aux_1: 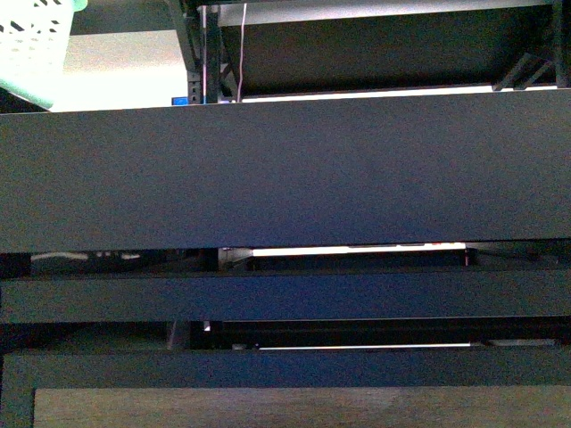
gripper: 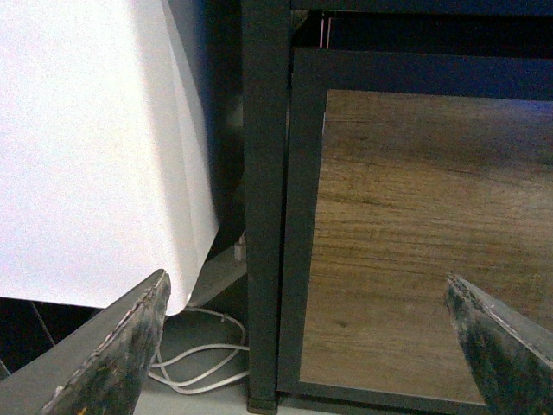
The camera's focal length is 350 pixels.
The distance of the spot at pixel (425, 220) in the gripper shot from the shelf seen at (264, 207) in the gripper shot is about 0.168m.
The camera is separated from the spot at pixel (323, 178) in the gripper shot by 0.342m.
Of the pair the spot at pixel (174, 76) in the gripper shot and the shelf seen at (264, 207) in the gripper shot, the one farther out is the shelf seen at (264, 207) in the gripper shot.
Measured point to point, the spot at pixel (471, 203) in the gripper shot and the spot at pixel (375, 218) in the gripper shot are 0.095m apart.
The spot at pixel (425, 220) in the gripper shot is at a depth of 0.358m.
